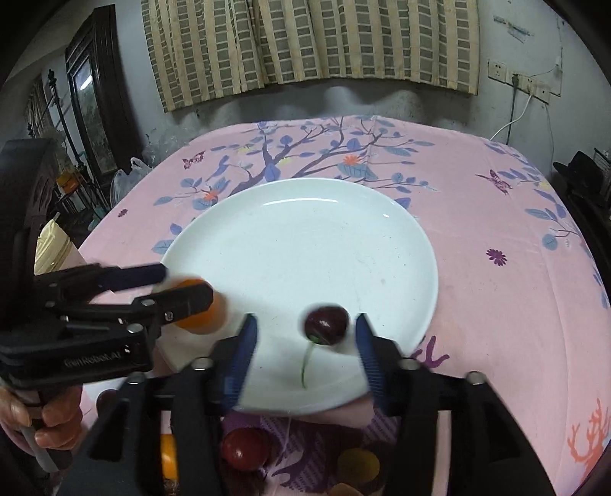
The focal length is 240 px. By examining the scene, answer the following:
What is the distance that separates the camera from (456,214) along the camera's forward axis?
247 mm

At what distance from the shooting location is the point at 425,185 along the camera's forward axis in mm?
292

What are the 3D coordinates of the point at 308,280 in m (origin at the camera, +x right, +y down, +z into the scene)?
(0.002, 0.018, 0.211)

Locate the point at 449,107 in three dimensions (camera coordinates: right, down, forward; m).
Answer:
(0.563, -0.605, 0.653)

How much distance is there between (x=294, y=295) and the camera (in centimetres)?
20.1

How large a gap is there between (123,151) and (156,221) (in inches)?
51.90

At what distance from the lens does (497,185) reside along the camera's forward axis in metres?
0.279

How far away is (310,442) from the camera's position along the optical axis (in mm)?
122

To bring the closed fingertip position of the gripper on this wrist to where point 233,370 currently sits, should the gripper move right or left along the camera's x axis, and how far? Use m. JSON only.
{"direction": "left", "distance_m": 0.028}

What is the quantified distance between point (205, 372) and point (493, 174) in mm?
476

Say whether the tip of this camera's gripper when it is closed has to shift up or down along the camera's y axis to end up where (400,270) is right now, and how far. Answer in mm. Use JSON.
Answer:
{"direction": "up", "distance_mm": 27}

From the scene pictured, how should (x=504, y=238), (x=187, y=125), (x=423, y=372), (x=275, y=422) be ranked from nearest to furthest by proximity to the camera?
(x=423, y=372)
(x=275, y=422)
(x=504, y=238)
(x=187, y=125)

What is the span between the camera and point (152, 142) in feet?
3.783

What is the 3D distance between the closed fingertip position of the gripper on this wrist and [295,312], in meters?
0.062

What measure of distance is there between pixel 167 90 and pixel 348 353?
4.423ft

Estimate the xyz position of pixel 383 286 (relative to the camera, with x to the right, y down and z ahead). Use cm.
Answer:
(6.5, 2.2, 19.3)

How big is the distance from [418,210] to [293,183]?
0.157 metres

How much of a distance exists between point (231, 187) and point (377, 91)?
2.522ft

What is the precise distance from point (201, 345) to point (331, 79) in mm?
978

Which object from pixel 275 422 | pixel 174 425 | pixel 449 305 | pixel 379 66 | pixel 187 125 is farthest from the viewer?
pixel 187 125

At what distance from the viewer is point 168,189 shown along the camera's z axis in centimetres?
38.3

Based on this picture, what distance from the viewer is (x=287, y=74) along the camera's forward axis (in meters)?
0.629

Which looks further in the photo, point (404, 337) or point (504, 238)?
point (504, 238)

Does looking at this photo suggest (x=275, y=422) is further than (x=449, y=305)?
No

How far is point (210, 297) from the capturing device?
0.474ft

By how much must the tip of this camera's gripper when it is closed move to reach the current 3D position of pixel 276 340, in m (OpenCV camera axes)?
(-0.024, 0.026, 0.044)

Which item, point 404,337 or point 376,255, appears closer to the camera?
point 404,337
